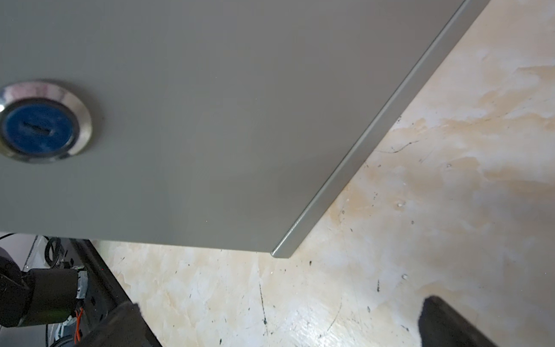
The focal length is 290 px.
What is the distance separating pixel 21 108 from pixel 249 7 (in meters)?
0.07

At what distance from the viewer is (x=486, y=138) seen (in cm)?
16.2

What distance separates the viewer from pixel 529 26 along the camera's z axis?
0.523 feet

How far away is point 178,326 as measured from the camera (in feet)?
0.95

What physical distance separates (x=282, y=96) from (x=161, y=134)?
0.06m

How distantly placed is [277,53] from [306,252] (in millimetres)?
146

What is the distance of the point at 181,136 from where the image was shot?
11.5 centimetres

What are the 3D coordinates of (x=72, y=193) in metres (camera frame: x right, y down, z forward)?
(-0.074, 0.006, 0.105)

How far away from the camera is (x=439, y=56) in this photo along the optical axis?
181mm

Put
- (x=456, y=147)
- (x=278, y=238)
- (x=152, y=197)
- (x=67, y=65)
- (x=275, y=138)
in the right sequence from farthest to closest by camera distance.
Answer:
(x=278, y=238) → (x=456, y=147) → (x=275, y=138) → (x=152, y=197) → (x=67, y=65)

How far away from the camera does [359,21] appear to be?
13.1cm

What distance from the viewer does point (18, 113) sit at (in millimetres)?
80

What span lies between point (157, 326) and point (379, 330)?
234mm

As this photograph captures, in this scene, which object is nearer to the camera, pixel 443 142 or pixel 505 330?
pixel 505 330

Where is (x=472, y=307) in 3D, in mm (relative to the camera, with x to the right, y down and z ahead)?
(100, 64, 153)

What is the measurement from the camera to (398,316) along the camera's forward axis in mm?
173

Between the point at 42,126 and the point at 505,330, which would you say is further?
the point at 505,330

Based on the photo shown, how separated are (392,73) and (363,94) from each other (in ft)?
0.07

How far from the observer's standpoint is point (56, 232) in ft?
0.36

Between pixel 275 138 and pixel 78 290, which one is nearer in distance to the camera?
pixel 275 138

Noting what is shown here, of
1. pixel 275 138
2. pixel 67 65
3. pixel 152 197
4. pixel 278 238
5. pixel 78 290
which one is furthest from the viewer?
pixel 78 290

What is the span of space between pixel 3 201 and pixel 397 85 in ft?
0.64

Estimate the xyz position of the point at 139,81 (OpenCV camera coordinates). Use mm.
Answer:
(-46, -29, 94)
